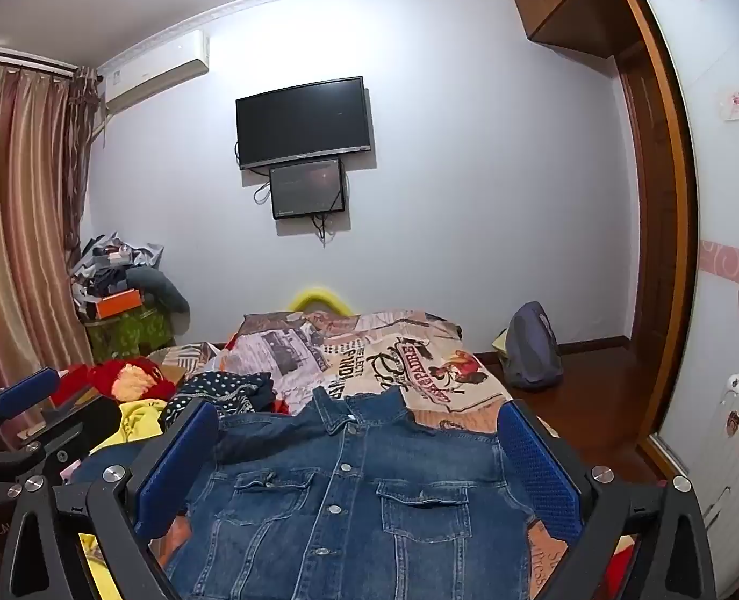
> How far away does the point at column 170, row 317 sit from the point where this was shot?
approx. 1.88 m
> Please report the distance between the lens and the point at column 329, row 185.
approx. 1.63 m
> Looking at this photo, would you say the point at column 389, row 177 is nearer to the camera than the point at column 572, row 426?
no
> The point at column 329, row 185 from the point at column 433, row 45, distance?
approx. 1.07 m
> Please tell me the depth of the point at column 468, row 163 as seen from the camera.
approx. 1.64 m
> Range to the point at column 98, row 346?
approx. 1.46 m
